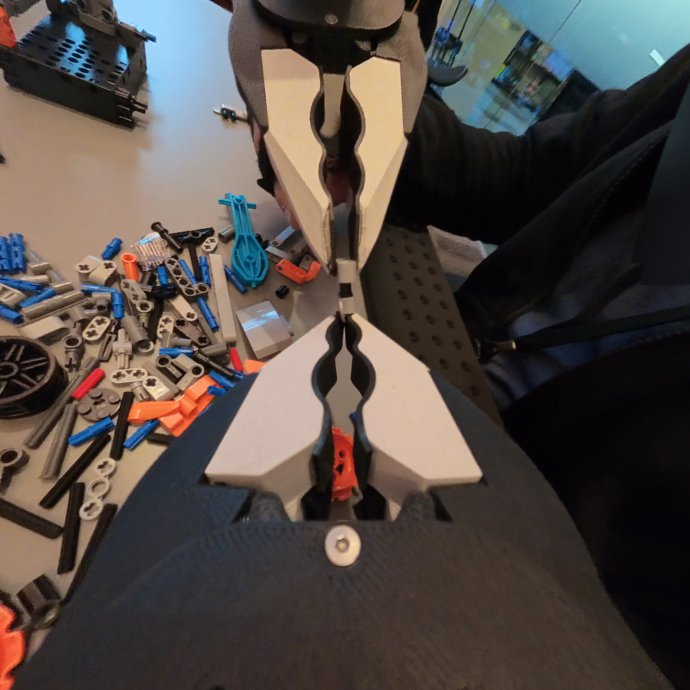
<question>Which has the larger depth value, point (x=191, y=462) or point (x=111, y=329)?</question>
<answer>Point (x=111, y=329), by depth.</answer>
<question>Which has the larger depth value, point (x=267, y=142) or point (x=165, y=99)?</question>
<answer>Point (x=165, y=99), by depth.</answer>
<question>Which has the larger depth value, point (x=666, y=312) or point (x=102, y=46)?</question>
<answer>Point (x=102, y=46), by depth.</answer>
<question>Estimate, in the real 3D scene, the distance from point (x=102, y=46) to point (x=111, y=329).</question>
<answer>Best guess: 25.7 centimetres.</answer>
<question>Guess how far point (x=267, y=355) is from the lens.</question>
<answer>Approximately 17.6 centimetres.</answer>
